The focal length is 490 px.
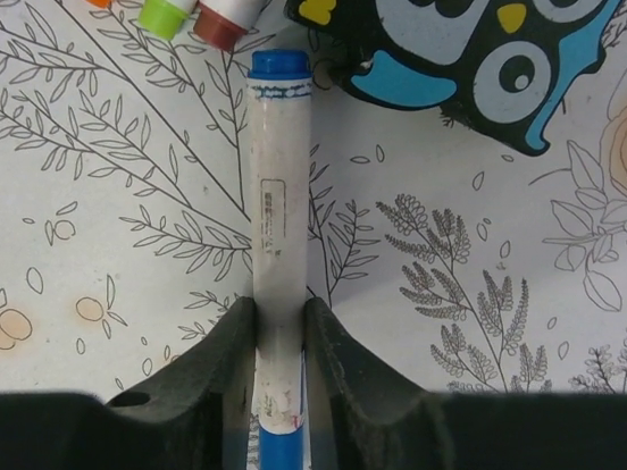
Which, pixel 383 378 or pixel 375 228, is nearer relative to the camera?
pixel 383 378

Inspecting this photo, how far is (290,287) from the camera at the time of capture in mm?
133

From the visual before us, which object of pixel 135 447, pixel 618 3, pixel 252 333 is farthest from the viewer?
pixel 252 333

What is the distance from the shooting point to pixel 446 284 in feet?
0.506

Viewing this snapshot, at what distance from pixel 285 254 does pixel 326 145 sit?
0.102ft

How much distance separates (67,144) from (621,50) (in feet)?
0.475

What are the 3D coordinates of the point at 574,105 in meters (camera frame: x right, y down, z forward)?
(0.069, -0.035, 0.135)

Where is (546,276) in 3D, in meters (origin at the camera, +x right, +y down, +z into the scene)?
(0.072, 0.013, 0.157)

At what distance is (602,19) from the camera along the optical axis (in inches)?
4.30

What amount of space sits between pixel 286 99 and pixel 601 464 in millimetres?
95

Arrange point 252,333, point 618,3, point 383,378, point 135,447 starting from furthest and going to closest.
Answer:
point 252,333
point 618,3
point 383,378
point 135,447

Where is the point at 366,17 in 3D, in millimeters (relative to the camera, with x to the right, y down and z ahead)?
(11, -45, 103)

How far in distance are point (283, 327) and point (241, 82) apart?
6.7cm

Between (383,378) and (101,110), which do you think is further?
(101,110)

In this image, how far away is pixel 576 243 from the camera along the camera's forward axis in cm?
15.3

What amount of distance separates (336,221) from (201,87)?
5.2cm

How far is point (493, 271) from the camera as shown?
154 millimetres

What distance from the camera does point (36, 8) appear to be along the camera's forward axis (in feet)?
0.363

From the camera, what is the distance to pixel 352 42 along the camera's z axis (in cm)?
10.5

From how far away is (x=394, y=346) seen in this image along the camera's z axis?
16.2 centimetres

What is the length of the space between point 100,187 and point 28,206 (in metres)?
0.021

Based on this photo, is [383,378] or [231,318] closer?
[383,378]

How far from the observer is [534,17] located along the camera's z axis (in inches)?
4.24
